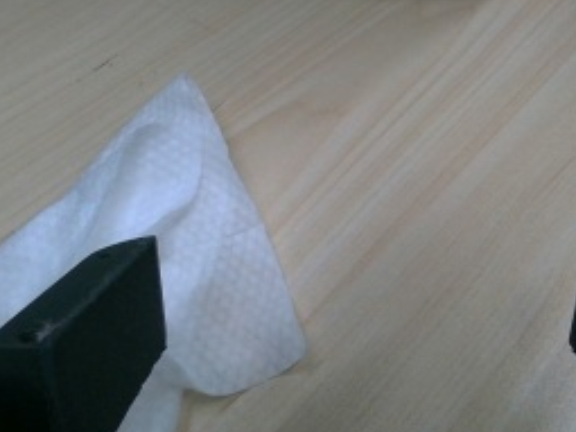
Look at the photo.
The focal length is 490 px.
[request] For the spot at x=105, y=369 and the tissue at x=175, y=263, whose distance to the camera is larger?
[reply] The more distant is the tissue at x=175, y=263.
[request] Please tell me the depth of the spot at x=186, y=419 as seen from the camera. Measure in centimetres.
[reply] 13.0 centimetres, roughly.
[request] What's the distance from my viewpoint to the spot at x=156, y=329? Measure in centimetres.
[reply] Approximately 9.5 centimetres.
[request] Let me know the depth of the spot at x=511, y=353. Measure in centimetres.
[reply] It's about 12.4 centimetres away.
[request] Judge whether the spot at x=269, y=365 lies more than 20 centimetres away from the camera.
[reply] no
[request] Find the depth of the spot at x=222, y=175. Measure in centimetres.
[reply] It's about 15.4 centimetres away.
